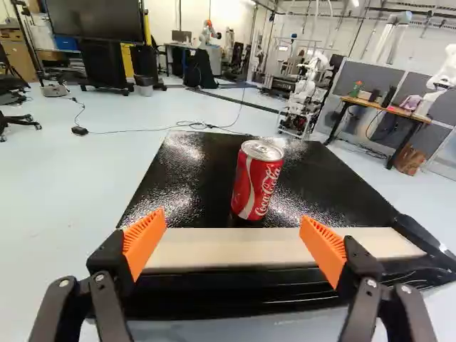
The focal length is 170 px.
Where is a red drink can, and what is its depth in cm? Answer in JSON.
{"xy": [256, 182], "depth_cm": 21.1}
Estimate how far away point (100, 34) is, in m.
2.772
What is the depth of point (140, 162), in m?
1.670
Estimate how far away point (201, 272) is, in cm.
19.7
